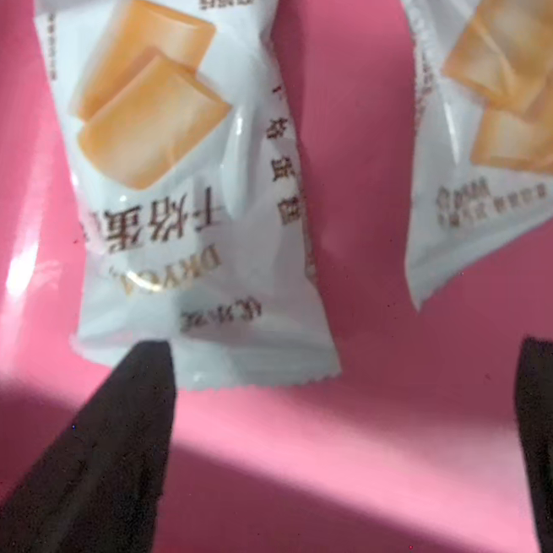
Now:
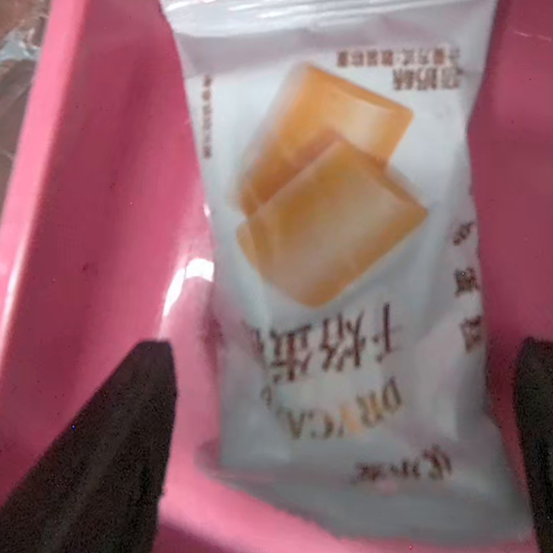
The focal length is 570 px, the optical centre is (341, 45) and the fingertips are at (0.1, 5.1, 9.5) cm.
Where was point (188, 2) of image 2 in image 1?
out of view
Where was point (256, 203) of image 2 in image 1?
[92, 111]
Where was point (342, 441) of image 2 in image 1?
[167, 295]
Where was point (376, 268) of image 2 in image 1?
[191, 155]
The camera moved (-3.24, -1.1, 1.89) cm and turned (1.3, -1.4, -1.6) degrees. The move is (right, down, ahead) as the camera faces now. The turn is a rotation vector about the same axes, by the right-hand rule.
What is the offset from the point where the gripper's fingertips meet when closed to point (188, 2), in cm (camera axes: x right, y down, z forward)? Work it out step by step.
Match in image 1: out of view, so can't triangulate
Depth by eye ~ 9.6 cm
Right of the camera = (x - centre x) * depth / focal length = (188 - 341) * 9.6 / 570 = -2.6 cm
Down from the camera = (y - centre y) * depth / focal length = (2 - 45) * 9.6 / 570 = -0.7 cm
Offset = (right, down, depth) - fingertips = (-2.6, -0.7, 9.6) - (0.1, 5.1, 9.5) = (-2.7, -5.8, 0.1) cm
Would the fingertips close on that exact spot? no
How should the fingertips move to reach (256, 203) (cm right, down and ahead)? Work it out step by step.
Match in image 1: (92, 111)
Lens distortion: small
Corrected for the turn = (92, 111) rotated by (-1.3, 1.4, 1.6) degrees = (106, 117)
Shift in x = 106 - 256 = -150 px
Pixels from centre = 106 - 341 = -235 px
Depth = (focal length * move right - pixels from centre * move ahead) / shift = (570 * (-3.24) - (-235) * 1.89) / (-150) = (-1846.8 - (-444.15)) / (-150) = -1402.65 / (-150) = 9.4 cm
Right of the camera ~ -1.4 cm
Down from the camera ~ 2.4 cm
Offset = (right, down, depth) - fingertips = (-1.4, 2.4, 9.4) - (0.1, 5.1, 9.5) = (-1.5, -2.7, -0.1) cm
Would the fingertips close on that exact spot? no
